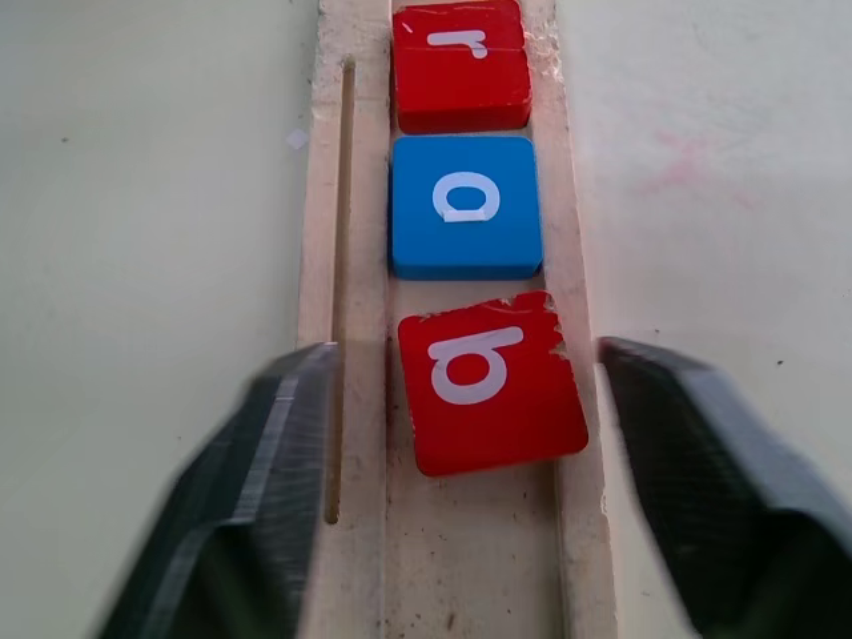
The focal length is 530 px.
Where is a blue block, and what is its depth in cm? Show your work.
Location: (466, 222)
Opposite edges: (392, 207), (538, 207)
Size in the image = 538 - 392 = 146 px
Physical size: about 3.1 cm
Depth = focal length * physical size / size in the image = 530 * 3.1 / 146 = 11.3 cm
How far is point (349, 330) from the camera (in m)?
0.109
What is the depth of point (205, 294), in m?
0.119
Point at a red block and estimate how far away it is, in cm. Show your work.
Location: (489, 376)
Opposite edges: (409, 401), (572, 368)
Size in the image = sqrt((572 - 409)^2 + (401 - 368)^2) = 166 px
Physical size: about 3.1 cm
Depth = focal length * physical size / size in the image = 530 * 3.1 / 166 = 9.9 cm
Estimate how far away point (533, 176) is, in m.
0.113
